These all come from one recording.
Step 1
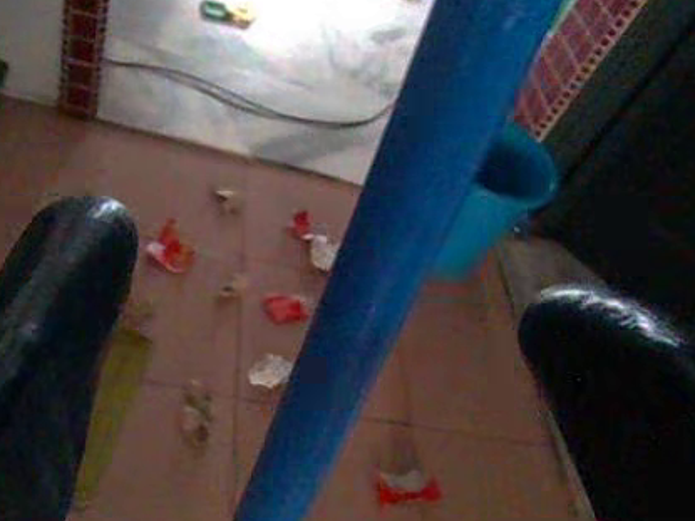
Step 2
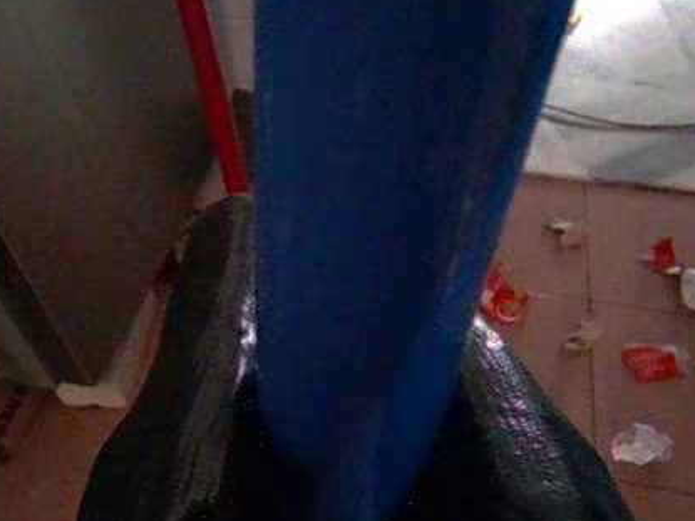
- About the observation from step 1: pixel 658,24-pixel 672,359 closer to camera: Pixel 672,359.
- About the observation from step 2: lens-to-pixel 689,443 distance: 91.4 cm.
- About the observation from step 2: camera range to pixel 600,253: 113.4 cm.
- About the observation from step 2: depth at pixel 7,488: 86.4 cm.
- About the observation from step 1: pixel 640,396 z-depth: 8.2 cm.
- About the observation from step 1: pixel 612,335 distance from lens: 9.1 cm.
